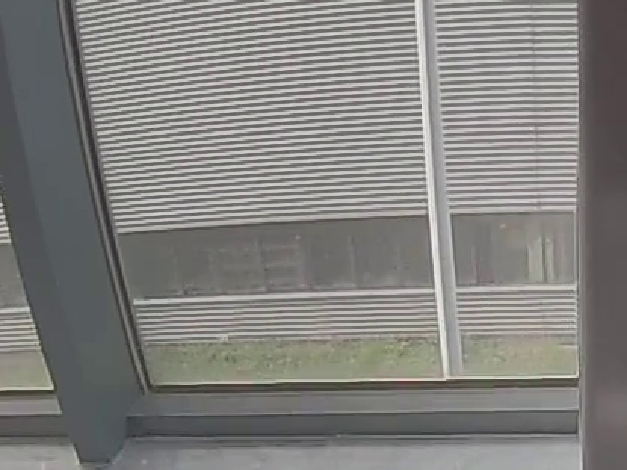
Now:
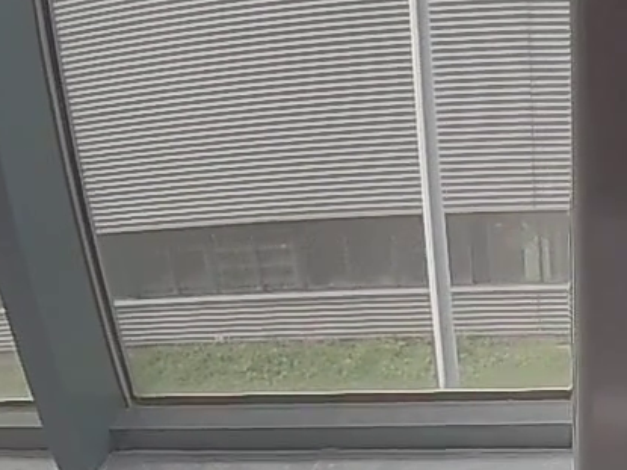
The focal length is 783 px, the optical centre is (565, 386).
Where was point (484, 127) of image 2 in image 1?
[488, 128]
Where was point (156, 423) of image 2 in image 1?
[172, 411]
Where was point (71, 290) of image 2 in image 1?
[93, 284]
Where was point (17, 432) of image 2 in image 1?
[35, 420]
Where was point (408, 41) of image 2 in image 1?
[415, 42]
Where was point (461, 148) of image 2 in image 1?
[466, 149]
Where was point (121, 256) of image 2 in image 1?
[135, 254]
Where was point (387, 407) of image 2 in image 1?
[395, 395]
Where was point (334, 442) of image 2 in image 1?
[344, 429]
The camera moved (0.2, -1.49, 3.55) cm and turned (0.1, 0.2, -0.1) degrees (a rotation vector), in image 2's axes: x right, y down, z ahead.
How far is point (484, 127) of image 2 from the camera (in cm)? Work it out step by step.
In image 1: (488, 128)
Lens distortion: too large to triangulate
Depth by eye ≈ 101.7 cm
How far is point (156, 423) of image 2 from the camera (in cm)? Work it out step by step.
In image 1: (172, 411)
Lens distortion: too large to triangulate
Depth by eye ≈ 117.2 cm
